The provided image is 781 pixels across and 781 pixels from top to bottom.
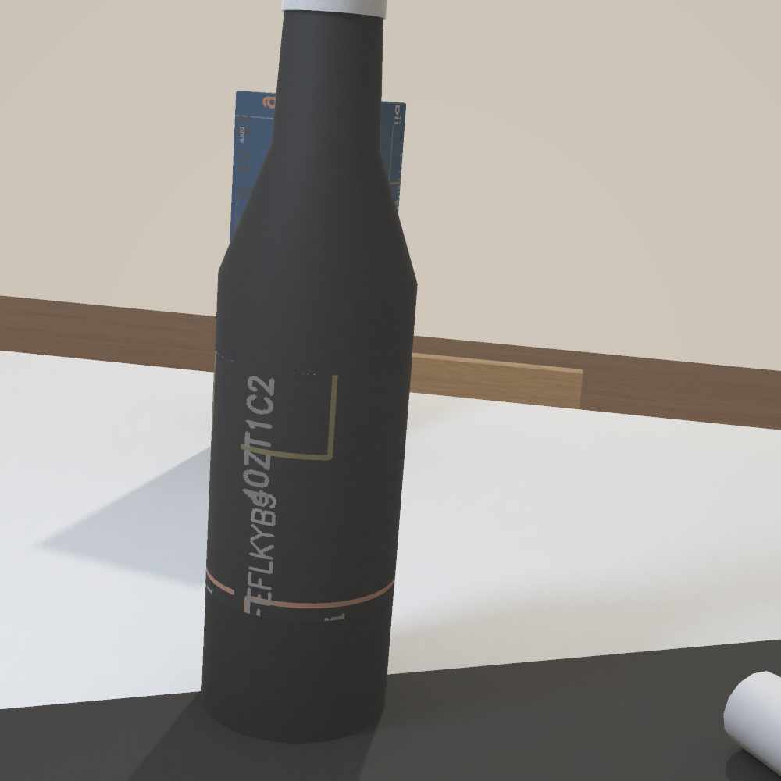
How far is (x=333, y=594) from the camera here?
1.206 feet

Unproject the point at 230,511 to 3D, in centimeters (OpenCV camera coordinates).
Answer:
(-4.8, 3.6, 36.9)

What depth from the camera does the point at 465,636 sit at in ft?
1.533

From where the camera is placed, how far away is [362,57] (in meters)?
0.348

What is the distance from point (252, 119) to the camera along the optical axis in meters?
0.652

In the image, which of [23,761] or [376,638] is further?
[376,638]

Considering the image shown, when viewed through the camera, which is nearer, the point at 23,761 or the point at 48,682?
the point at 23,761

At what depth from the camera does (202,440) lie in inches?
27.30

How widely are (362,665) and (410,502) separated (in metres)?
0.237

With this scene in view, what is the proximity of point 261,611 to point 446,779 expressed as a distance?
7.3 cm

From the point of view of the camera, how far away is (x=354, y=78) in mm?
347

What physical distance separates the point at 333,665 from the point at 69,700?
91 millimetres

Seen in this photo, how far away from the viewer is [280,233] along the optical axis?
348 millimetres

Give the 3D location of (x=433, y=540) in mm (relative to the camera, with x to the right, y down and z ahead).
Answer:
(20, 68, 566)

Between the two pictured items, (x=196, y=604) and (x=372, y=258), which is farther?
(x=196, y=604)

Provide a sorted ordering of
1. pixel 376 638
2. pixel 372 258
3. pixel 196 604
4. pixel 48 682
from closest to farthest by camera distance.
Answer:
pixel 372 258, pixel 376 638, pixel 48 682, pixel 196 604

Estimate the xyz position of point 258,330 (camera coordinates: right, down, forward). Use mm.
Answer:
(-37, -17, 351)

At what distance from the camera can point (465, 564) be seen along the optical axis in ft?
1.770

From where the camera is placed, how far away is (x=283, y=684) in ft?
1.222

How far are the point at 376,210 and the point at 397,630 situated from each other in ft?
0.598

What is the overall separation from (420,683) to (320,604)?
0.072 metres

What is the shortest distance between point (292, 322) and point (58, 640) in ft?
0.553

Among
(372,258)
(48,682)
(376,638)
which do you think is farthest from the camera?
(48,682)
